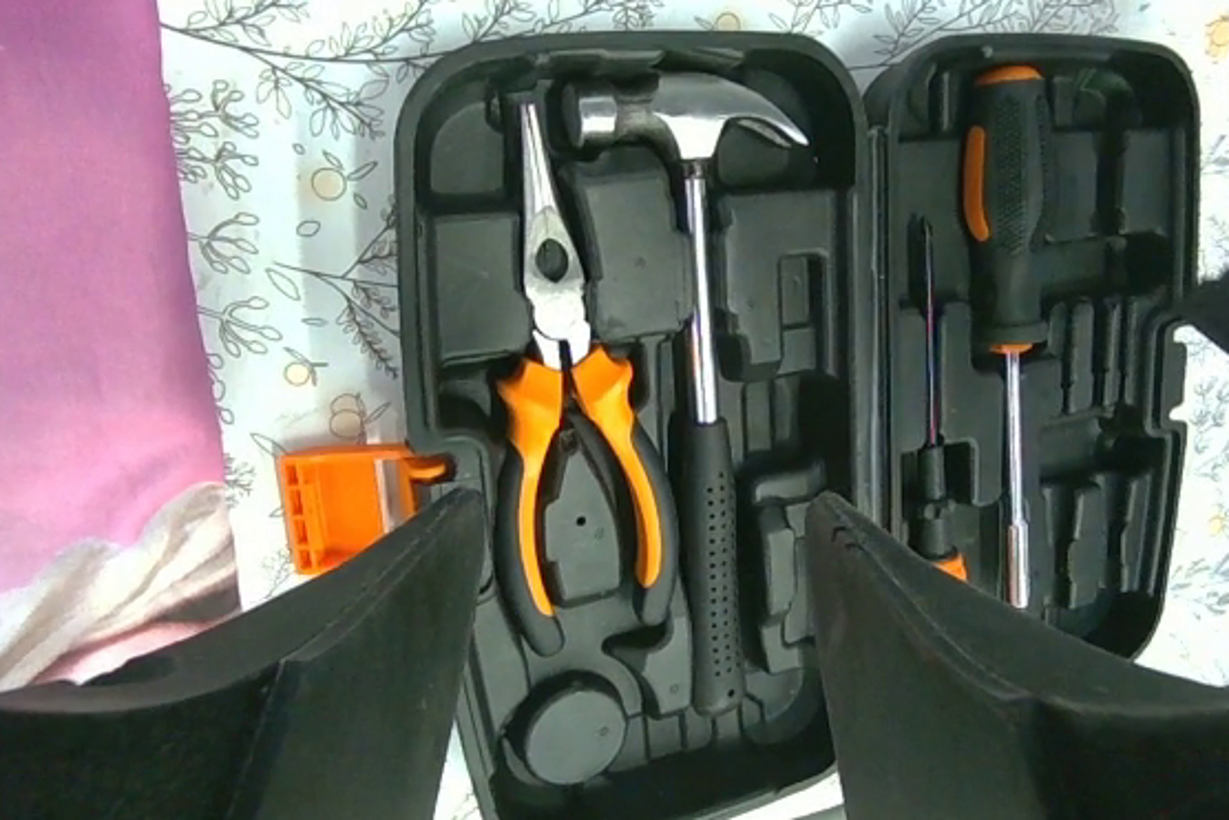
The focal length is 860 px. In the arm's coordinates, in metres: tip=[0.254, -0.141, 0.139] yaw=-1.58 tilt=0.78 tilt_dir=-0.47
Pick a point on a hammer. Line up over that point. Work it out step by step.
Hammer: pixel (684, 113)
Spot straight below the gripper: (495, 394)
Error right in the image ≈ 0.058 m
Error up in the image ≈ 0.079 m
Image right, in the arm's axes = (cos(yaw), sin(yaw)) = (cos(-1.58), sin(-1.58)) = (-0.009, -1.000)
Image up, in the arm's axes = (-sin(yaw), cos(yaw)) = (1.000, -0.009)
Move = error right * image right + error up * image up = 0.058 * (-0.009, -1.000) + 0.079 * (1.000, -0.009) = (0.078, -0.059) m
New position = tip + move = (0.254, -0.141) + (0.078, -0.059) = (0.332, -0.200) m
Length of the move = sqrt(0.078^2 + (-0.059)^2) = 0.098 m
Already lined up (within 0.02 m)? 0.098 >= 0.02, so no
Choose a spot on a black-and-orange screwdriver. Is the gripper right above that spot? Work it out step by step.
Black-and-orange screwdriver: pixel (1006, 175)
Spot straight below the gripper: (495, 394)
Error right in the image ≈ 0.177 m
Error up in the image ≈ 0.064 m
Image right, in the arm's axes = (cos(yaw), sin(yaw)) = (cos(-1.58), sin(-1.58)) = (-0.009, -1.000)
Image up, in the arm's axes = (-sin(yaw), cos(yaw)) = (1.000, -0.009)
Move = error right * image right + error up * image up = 0.177 * (-0.009, -1.000) + 0.064 * (1.000, -0.009) = (0.062, -0.178) m
New position = tip + move = (0.254, -0.141) + (0.062, -0.178) = (0.316, -0.319) m
Length of the move = sqrt(0.062^2 + (-0.178)^2) = 0.188 m
Lined up (within 0.02 m)? 0.188 >= 0.02, so no
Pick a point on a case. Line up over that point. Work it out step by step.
Case: pixel (595, 759)
Spot straight below the gripper: (495, 394)
Error right in the image ≈ 0.029 m
Error up in the image ≈ -0.127 m
Image right, in the arm's axes = (cos(yaw), sin(yaw)) = (cos(-1.58), sin(-1.58)) = (-0.009, -1.000)
Image up, in the arm's axes = (-sin(yaw), cos(yaw)) = (1.000, -0.009)
Move = error right * image right + error up * image up = 0.029 * (-0.009, -1.000) + (-0.127) * (1.000, -0.009) = (-0.127, -0.028) m
New position = tip + move = (0.254, -0.141) + (-0.127, -0.028) = (0.127, -0.169) m
Length of the move = sqrt((-0.127)^2 + (-0.028)^2) = 0.130 m
Already lined up (within 0.02 m)? 0.130 >= 0.02, so no
